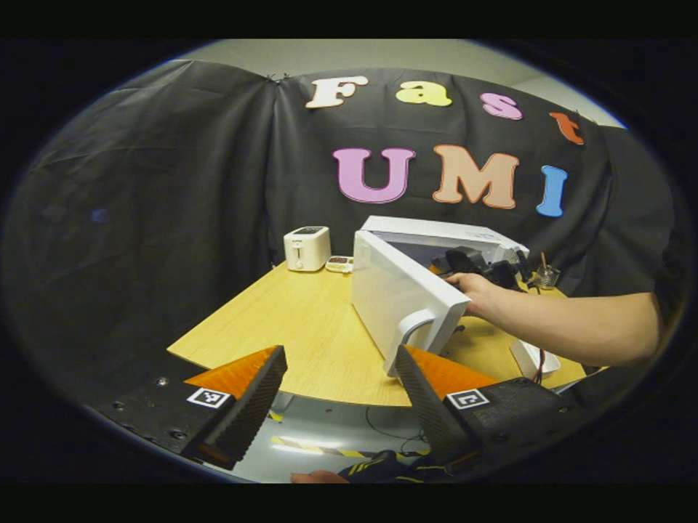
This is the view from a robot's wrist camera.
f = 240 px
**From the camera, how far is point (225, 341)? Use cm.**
Approximately 40.7cm

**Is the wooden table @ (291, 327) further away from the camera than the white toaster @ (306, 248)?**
No

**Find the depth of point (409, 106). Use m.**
Approximately 0.673m

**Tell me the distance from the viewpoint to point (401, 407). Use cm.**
Approximately 29.1cm

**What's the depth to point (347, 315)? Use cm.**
Approximately 55.4cm

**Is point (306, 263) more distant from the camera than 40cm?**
Yes

